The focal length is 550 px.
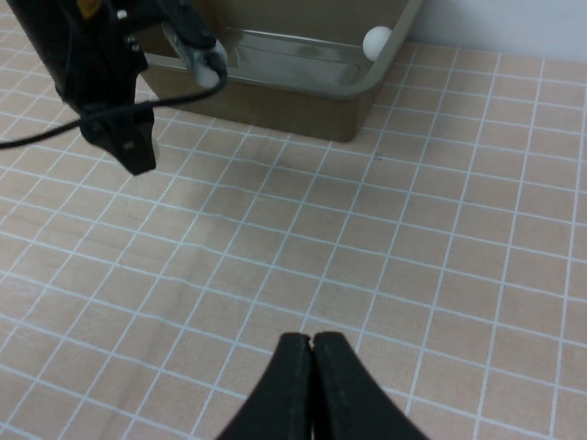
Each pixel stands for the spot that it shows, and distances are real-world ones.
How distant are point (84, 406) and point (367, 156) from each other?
1.141 feet

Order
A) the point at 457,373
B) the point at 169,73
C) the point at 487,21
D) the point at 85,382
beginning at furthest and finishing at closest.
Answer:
the point at 487,21, the point at 169,73, the point at 85,382, the point at 457,373

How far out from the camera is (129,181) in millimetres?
600

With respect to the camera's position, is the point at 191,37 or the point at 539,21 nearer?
the point at 191,37

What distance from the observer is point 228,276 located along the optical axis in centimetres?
49.3

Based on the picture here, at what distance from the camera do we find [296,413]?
0.274ft

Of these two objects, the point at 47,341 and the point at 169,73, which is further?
the point at 169,73

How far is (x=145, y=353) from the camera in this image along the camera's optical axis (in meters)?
0.457

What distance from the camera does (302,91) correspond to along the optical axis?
1.688 feet

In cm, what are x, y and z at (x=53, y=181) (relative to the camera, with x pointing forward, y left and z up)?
(62.0, 26.7, 4.3)

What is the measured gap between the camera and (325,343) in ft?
0.356

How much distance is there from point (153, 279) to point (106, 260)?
0.196 feet

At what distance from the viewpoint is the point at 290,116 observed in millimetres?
572

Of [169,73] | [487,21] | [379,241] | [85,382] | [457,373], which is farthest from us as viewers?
[487,21]

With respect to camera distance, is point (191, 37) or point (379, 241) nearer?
point (191, 37)

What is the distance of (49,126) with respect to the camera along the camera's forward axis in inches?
26.09

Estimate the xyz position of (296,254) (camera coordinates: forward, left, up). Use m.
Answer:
(0.496, -0.002, -0.031)

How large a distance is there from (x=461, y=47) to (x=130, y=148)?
1.404ft

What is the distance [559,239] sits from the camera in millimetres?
478

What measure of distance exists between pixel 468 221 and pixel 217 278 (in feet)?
0.761

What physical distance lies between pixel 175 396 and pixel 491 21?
20.52 inches

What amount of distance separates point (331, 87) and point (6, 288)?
1.184ft

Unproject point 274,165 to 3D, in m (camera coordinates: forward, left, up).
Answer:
(0.578, 0.019, 0.056)
